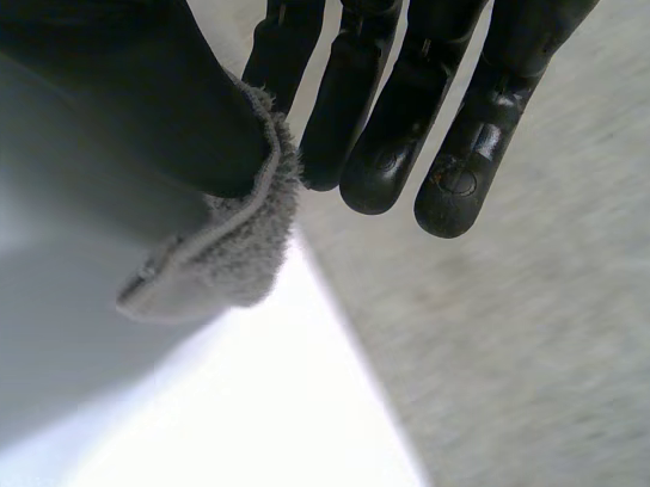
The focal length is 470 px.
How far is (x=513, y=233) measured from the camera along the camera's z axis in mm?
565

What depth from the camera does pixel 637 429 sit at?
1.835ft

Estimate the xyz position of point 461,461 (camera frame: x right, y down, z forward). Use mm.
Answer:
(174, 278, 616)

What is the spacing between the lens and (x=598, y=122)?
0.528 meters

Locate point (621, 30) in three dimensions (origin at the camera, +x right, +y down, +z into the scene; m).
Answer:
(0.321, -0.231, 0.511)

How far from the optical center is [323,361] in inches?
20.95

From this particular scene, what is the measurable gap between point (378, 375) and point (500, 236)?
23.5 cm

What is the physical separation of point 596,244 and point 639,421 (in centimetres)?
21.0

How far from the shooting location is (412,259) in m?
0.598

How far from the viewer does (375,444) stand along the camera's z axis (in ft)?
1.804

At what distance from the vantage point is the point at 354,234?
612 millimetres

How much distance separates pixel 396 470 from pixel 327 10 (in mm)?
570

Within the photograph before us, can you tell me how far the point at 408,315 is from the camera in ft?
1.996

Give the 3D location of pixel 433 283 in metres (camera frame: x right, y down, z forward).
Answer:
(0.134, 0.049, 0.595)

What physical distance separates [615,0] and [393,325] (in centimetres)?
44.4

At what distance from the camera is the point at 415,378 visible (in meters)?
0.617

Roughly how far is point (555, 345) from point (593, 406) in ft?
0.269

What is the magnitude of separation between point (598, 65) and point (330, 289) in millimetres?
404
